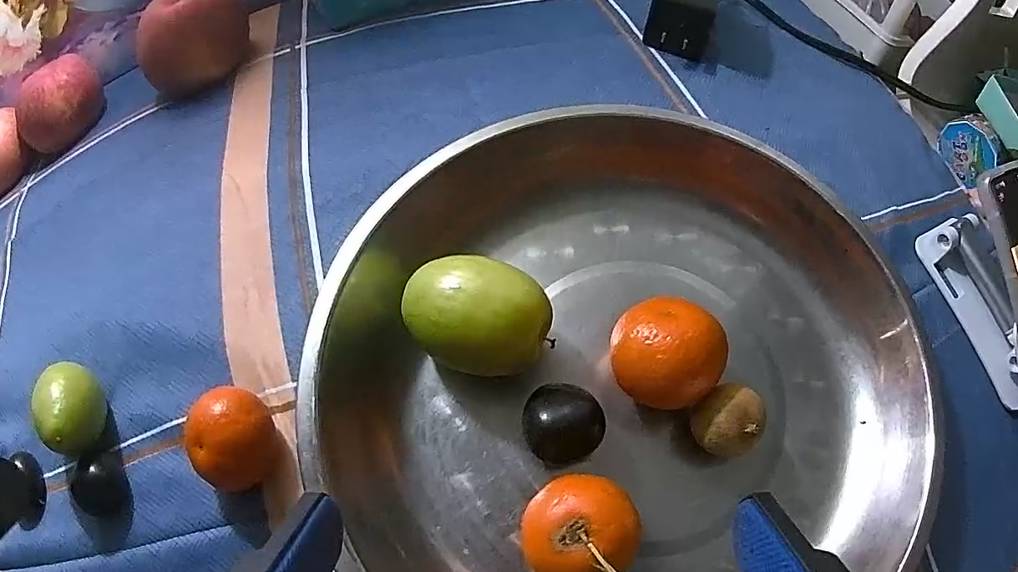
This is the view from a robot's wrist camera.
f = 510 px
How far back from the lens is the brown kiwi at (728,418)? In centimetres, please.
15.9
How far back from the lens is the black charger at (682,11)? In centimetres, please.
23.1
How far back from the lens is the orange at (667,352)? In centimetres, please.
15.6
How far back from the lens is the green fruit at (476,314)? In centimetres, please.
15.5
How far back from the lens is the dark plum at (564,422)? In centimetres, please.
16.0
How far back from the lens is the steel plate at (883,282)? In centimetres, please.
17.4
